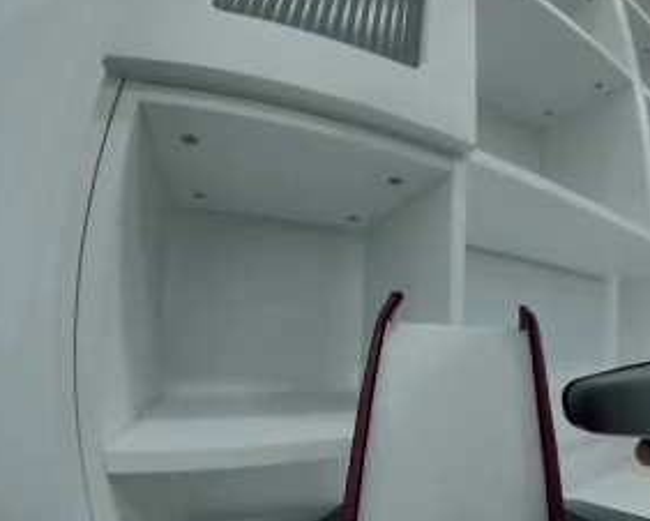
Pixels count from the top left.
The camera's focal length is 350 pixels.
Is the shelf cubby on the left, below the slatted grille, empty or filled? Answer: The cubby on the left looks empty.
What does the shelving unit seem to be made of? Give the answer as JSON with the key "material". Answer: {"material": "painted or laminated board"}
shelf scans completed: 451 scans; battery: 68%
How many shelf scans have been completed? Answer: 451 scans have been completed.
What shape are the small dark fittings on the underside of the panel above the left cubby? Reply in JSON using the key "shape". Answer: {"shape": "round"}
Let me know the depth of point x=374, y=185. Answer: 35.8 cm.
